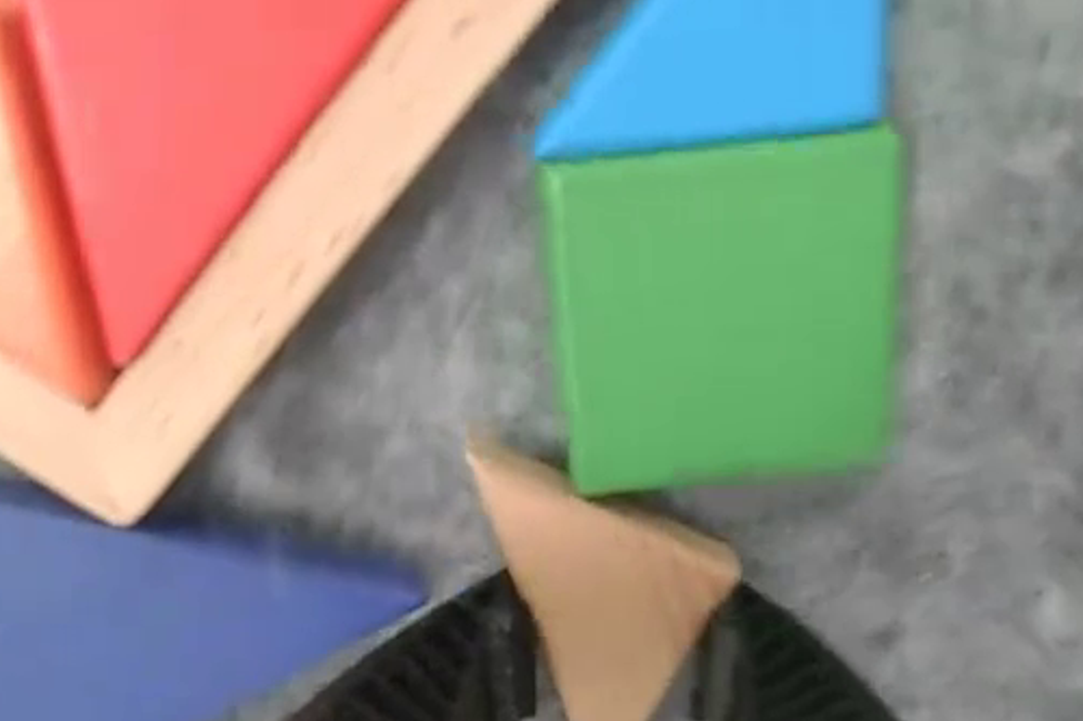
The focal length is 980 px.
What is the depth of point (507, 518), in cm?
11.7
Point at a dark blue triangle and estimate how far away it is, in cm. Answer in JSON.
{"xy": [107, 620], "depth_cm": 11.5}
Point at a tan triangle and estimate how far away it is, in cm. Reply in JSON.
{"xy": [605, 579], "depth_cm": 11.8}
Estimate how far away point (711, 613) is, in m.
0.12
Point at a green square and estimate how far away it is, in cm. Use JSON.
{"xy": [724, 306], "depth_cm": 11.1}
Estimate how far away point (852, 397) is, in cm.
11.8
